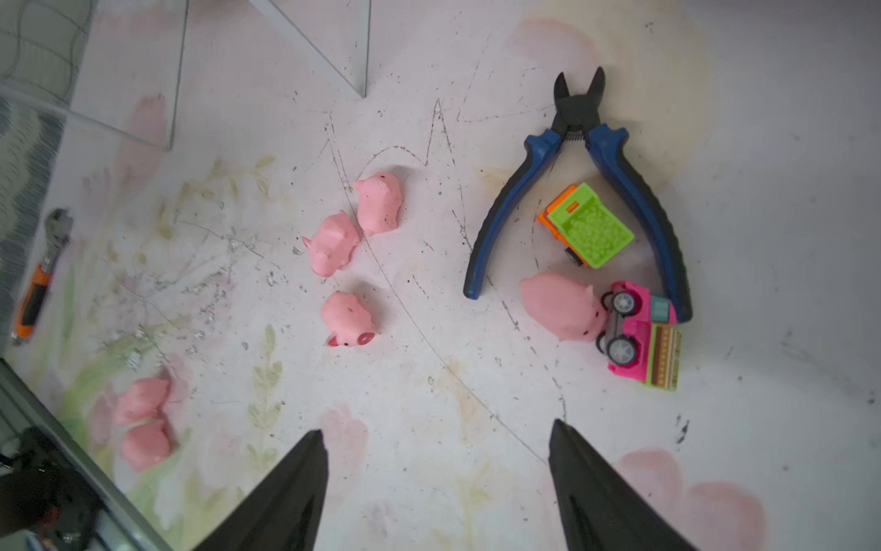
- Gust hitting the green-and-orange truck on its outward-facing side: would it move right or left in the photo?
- left
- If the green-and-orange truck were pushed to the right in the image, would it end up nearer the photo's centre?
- no
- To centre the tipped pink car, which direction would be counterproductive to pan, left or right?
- left
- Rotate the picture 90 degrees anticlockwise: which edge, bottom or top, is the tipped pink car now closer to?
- top
